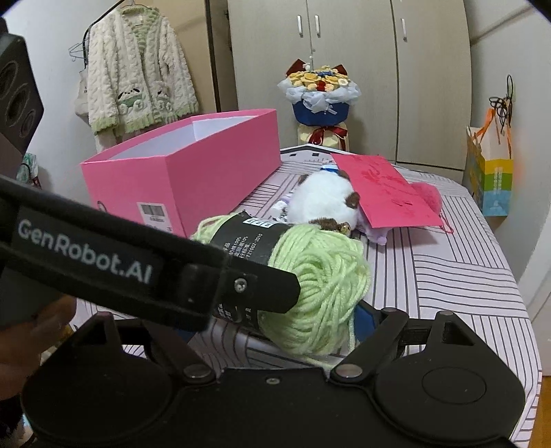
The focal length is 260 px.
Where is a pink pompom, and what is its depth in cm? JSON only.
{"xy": [427, 192], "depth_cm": 29.2}
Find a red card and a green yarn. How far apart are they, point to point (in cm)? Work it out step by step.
Red card: at (389, 201), depth ≈ 25.6 cm
Green yarn: at (328, 263), depth ≈ 11.7 cm
Offset in the image plane ≈ 11.3 cm
Depth offset = 25.6 - 11.7 = 13.9 cm
Total distance = sqrt(offset in the image plane^2 + depth offset^2) = sqrt(11.3^2 + 13.9^2) = 17.9 cm
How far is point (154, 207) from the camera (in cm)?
26.3
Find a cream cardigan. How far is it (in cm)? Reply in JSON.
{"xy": [140, 86], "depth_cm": 87.2}
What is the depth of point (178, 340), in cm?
7.1
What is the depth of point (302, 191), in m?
0.245
